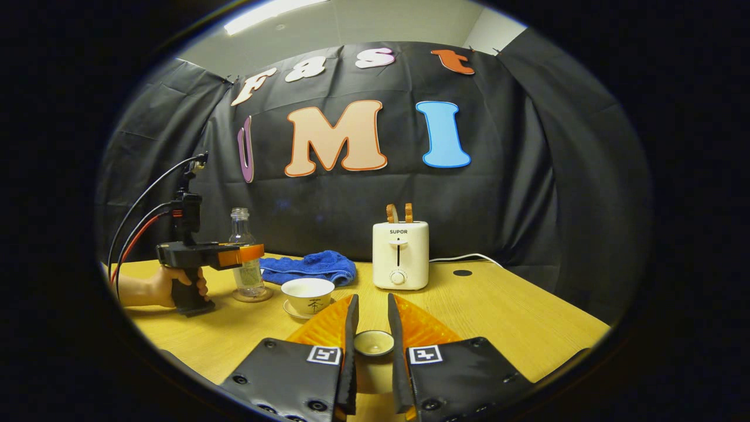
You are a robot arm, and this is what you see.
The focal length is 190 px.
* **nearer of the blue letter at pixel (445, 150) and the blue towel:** the blue towel
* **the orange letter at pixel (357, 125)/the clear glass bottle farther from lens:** the orange letter
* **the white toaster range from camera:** 38.4 centimeters
